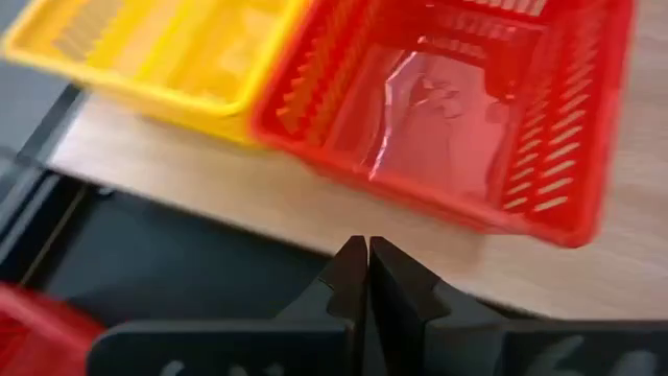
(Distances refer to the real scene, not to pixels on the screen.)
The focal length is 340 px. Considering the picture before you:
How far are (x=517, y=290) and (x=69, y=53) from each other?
236mm

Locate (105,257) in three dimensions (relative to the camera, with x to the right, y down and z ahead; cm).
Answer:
(-14.0, 4.0, 20.3)

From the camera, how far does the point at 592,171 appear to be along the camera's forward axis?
0.357ft

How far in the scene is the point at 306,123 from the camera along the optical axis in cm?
15.6

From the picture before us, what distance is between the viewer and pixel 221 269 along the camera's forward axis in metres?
0.20

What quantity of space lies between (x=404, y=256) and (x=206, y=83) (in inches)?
6.55

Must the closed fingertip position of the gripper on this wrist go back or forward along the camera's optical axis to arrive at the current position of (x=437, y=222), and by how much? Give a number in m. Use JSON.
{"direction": "forward", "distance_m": 0.046}

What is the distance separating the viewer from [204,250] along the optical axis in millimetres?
201

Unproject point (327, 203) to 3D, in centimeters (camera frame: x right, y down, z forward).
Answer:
(-0.5, 0.6, 16.4)

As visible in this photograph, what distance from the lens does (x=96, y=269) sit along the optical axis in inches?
7.92

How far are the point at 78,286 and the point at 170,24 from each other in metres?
0.17

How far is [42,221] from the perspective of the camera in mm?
207

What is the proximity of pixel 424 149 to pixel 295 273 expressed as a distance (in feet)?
0.32

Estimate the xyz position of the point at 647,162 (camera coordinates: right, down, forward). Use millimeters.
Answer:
(146, -14, 157)

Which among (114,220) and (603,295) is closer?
(603,295)

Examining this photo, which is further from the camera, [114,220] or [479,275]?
[114,220]

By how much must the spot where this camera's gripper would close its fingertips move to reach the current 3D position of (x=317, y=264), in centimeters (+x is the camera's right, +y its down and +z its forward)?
(-2.1, 2.3, 8.2)

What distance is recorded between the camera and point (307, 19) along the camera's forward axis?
0.451 ft

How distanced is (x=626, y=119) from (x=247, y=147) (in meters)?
0.19

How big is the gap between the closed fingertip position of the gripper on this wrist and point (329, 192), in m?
0.06

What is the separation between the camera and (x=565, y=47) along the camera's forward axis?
0.16m

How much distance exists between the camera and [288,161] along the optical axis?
0.573ft

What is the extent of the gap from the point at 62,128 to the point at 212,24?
0.12m

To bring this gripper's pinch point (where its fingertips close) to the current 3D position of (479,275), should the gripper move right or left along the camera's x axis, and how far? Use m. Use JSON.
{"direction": "right", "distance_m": 0.051}
